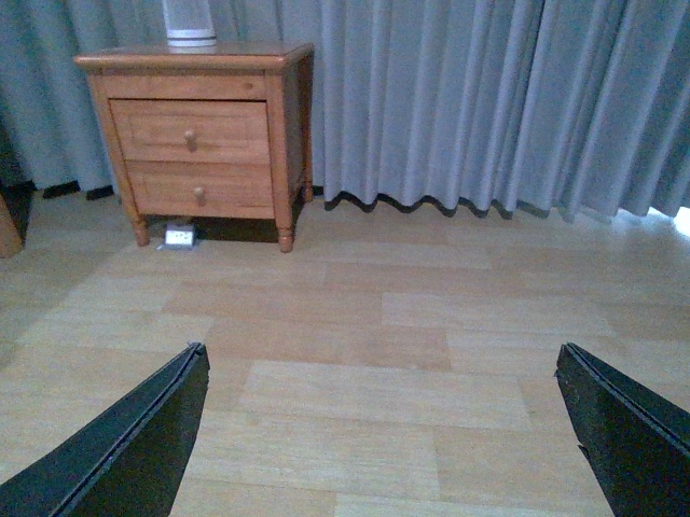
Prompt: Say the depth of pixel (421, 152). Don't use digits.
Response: One hundred fourteen centimetres.

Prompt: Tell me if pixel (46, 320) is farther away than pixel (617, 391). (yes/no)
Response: Yes.

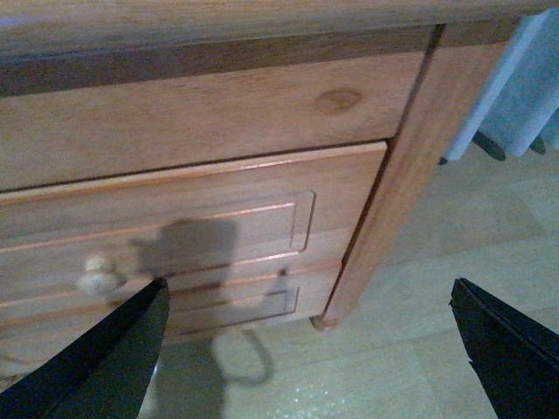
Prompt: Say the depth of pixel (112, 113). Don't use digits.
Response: Fourteen centimetres.

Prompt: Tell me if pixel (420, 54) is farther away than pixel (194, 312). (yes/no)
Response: No.

